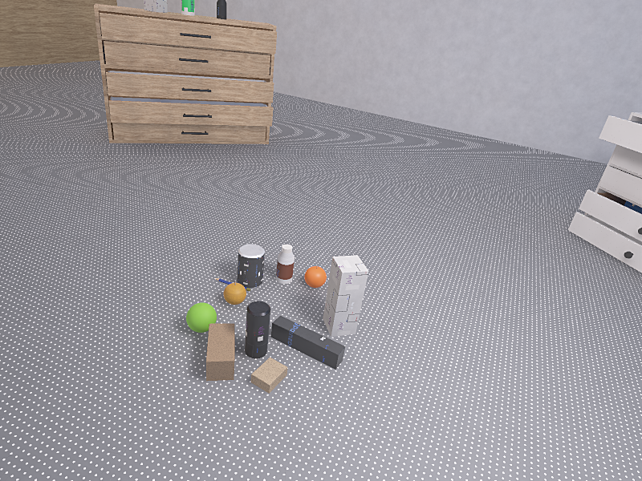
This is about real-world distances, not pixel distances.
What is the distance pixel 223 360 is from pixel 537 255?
4.227ft

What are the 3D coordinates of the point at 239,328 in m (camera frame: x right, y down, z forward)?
(-0.206, 0.223, 1.104)

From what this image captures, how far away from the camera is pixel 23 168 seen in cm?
178.4

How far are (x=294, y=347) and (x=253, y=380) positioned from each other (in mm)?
146

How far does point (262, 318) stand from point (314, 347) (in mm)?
153

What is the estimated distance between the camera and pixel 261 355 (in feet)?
3.33

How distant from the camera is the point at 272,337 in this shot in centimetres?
108.6

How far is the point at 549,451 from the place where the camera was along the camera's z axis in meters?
0.89

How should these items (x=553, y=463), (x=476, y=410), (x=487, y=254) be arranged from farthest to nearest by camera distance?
1. (x=487, y=254)
2. (x=476, y=410)
3. (x=553, y=463)

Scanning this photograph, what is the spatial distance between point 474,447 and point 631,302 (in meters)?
0.94

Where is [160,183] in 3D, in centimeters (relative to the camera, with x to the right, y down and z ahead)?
(-67.4, -24.0, 182.5)

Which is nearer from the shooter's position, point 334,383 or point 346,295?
point 334,383

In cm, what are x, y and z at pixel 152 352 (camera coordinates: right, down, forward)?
(-38.7, 25.6, 99.7)

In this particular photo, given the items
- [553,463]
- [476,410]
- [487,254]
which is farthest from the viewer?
[487,254]

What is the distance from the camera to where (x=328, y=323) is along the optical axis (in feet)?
3.71

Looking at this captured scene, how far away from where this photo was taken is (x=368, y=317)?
1.21 meters

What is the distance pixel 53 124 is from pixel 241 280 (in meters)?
1.76

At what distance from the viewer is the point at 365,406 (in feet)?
3.07

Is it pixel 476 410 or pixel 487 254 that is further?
pixel 487 254

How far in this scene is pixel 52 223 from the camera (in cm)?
143.8

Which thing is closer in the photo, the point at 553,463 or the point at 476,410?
the point at 553,463

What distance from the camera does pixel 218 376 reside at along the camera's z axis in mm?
942

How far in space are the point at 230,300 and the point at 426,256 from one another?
741mm
